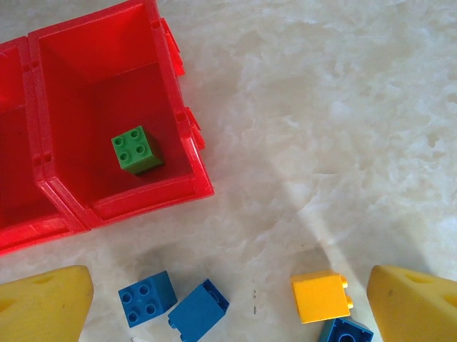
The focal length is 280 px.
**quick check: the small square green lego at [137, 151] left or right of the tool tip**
It's left for the small square green lego at [137, 151].

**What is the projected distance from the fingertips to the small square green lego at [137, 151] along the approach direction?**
Roughly 17.0 centimetres.

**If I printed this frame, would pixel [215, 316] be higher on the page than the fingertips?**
No.

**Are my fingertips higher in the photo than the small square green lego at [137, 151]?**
No.

